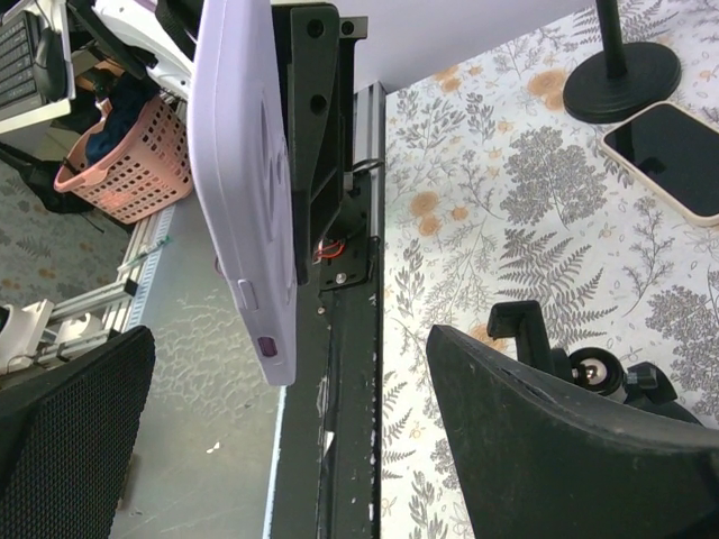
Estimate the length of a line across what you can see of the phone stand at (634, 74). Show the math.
Real span ≈ 10.4 cm
Edges: (590, 57), (674, 89)
Apparent span = √((674 - 590)² + (89 - 57)²) = 90 px
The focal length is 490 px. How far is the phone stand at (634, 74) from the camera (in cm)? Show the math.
Distance from the camera = focal length × real span / apparent span = 490 × 10.4 / 90 = 56.6 cm
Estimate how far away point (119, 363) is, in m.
0.12
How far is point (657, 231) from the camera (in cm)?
45.3
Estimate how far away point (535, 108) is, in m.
0.61
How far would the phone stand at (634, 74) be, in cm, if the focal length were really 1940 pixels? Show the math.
Distance from the camera = focal length × real span / apparent span = 1940 × 10.4 / 90 = 224.2 cm
